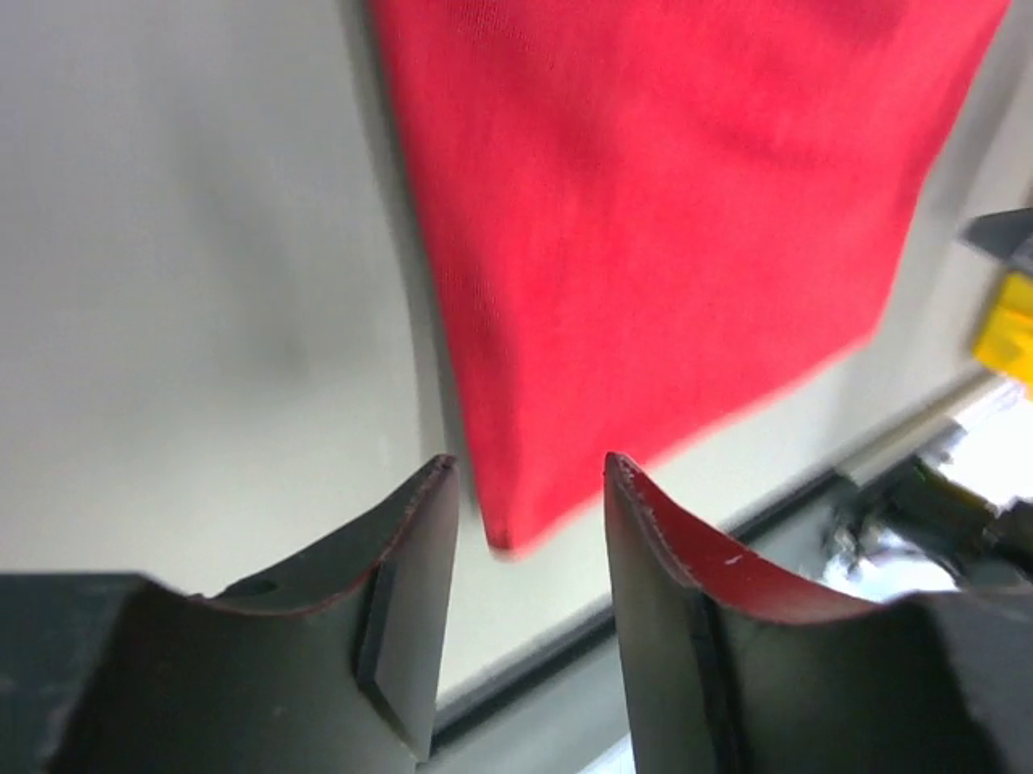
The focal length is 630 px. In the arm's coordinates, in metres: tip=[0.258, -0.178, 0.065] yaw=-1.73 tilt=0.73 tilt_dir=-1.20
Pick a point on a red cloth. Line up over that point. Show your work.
Red cloth: pixel (665, 189)
Where the gripper would land: (421, 383)
Offset right in the image: about 0.072 m
Offset up in the image: about 0.049 m
Image right, in the arm's axes = (cos(yaw), sin(yaw)) = (cos(-1.73), sin(-1.73)) = (-0.159, -0.987)
Image up, in the arm's axes = (-sin(yaw), cos(yaw)) = (0.987, -0.159)
Move = offset right * image right + offset up * image up = 0.072 * (-0.159, -0.987) + 0.049 * (0.987, -0.159) = (0.037, -0.079) m
New position = tip + move = (0.258, -0.178) + (0.037, -0.079) = (0.295, -0.257) m
Distance to move = sqrt(0.037^2 + (-0.079)^2) = 0.087 m
Already lined up (within 0.02 m)? 0.087 >= 0.02, so no
